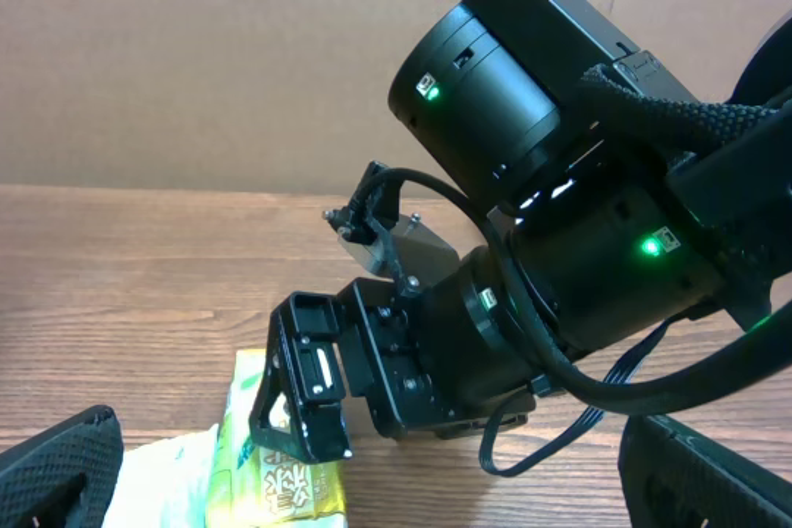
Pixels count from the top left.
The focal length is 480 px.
need to line up on the green packet at (282,477), how much each way
Use a full sentence.

To point right at the green packet at (282,477), I need to shift 3.4 cm to the left and 10.1 cm down.

How far in the gripper's pointing direction does the green packet at (282,477) lie beyond the fingertips? Use a full sentence.

Ignoring sideways offset, the green packet at (282,477) is ahead of the fingertips along the approach axis by 7.4 cm.

